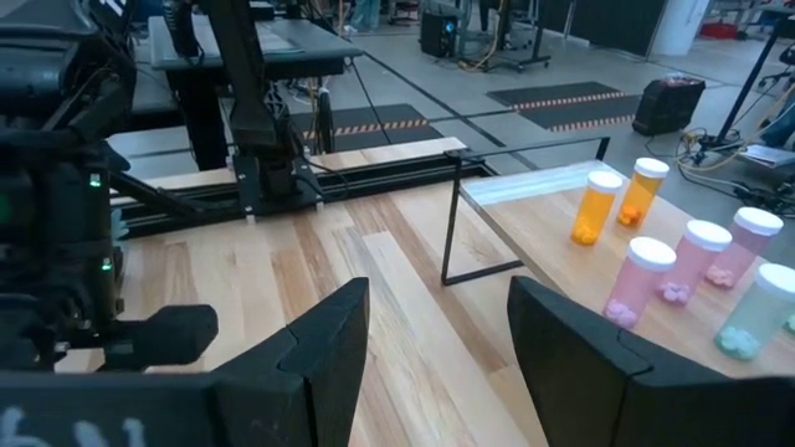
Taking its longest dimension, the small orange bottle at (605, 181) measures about 6.6 centimeters.
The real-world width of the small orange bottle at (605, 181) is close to 2.4 centimeters.
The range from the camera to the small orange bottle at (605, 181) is 32.5 centimeters.
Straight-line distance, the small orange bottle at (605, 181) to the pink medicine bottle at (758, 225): 10.3 centimeters.
